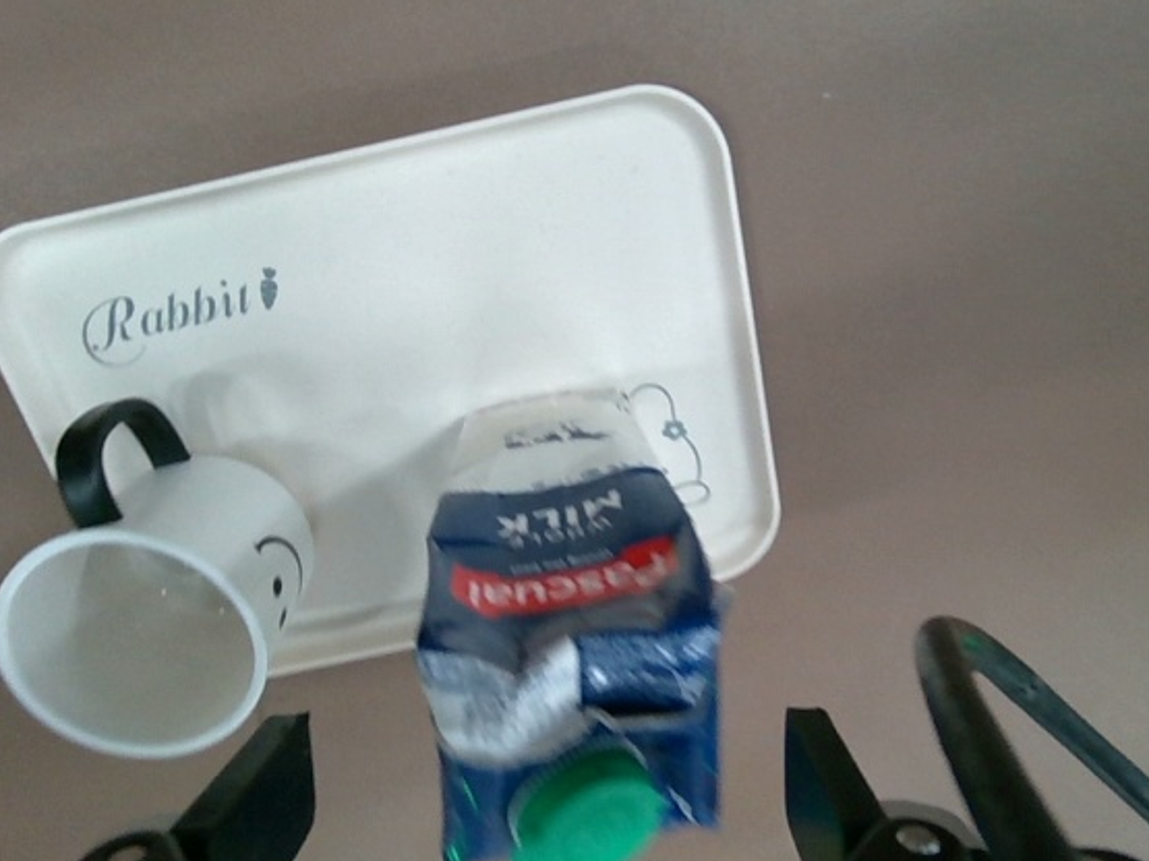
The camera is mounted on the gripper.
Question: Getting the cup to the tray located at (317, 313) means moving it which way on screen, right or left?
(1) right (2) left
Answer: (1) right

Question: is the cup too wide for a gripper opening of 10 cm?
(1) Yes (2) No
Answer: (2) No

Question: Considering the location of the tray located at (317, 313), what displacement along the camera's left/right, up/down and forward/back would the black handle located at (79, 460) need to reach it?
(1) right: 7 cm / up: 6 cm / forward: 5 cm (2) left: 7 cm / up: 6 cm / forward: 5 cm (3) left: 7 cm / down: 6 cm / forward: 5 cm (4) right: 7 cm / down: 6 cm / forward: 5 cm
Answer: (1) right: 7 cm / up: 6 cm / forward: 5 cm

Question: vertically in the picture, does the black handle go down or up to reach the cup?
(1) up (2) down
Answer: (2) down

